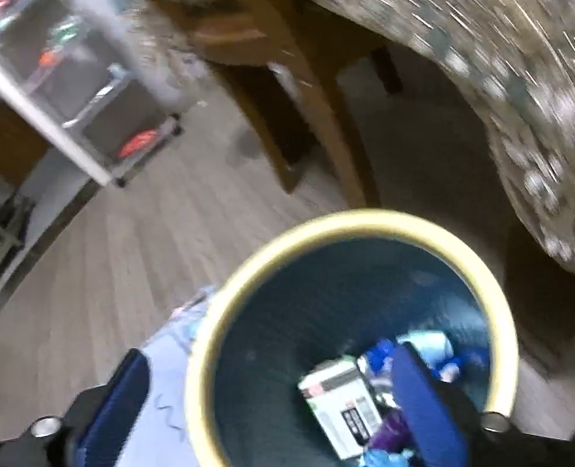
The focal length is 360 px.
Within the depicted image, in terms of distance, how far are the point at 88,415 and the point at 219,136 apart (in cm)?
112.8

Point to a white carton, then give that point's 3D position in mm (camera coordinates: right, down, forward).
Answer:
(345, 406), at (68, 197, 376)

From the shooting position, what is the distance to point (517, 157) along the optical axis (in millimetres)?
174

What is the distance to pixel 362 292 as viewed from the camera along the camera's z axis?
0.358 metres

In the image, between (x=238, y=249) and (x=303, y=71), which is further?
(x=238, y=249)

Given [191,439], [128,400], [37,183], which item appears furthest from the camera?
[37,183]

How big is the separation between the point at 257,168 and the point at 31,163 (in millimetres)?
2879

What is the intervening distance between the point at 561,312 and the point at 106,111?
1.492m

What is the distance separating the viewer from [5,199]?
195.1 centimetres

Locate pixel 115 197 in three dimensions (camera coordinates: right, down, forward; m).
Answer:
(-0.663, -0.149, 1.287)

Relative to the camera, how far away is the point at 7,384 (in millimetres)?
979

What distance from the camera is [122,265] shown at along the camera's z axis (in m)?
0.967

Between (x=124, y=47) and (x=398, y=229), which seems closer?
(x=398, y=229)

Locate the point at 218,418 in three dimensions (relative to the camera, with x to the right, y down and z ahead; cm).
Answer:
(-5.7, 15.6, 27.3)

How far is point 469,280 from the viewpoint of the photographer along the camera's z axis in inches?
8.99

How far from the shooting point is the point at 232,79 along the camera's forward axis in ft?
1.980

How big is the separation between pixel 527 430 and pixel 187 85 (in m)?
0.856

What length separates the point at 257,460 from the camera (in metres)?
0.276
